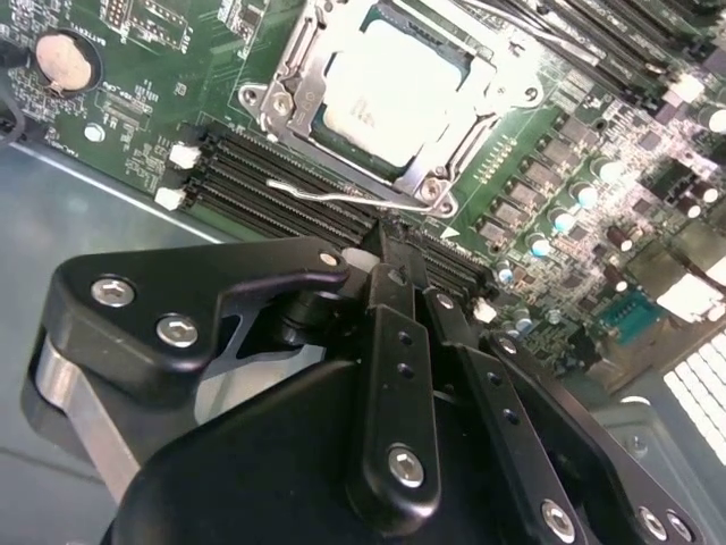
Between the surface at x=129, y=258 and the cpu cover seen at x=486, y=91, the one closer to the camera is the surface at x=129, y=258.
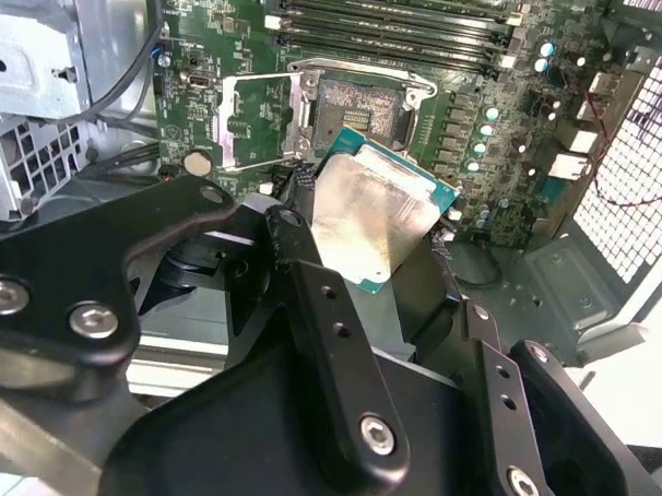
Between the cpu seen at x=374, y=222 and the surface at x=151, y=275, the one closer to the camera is the surface at x=151, y=275.
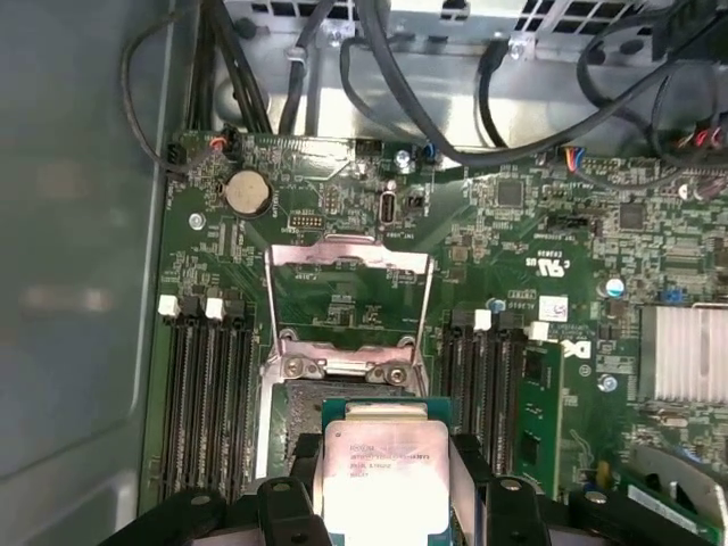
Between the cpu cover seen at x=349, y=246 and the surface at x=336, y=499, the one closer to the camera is the surface at x=336, y=499.
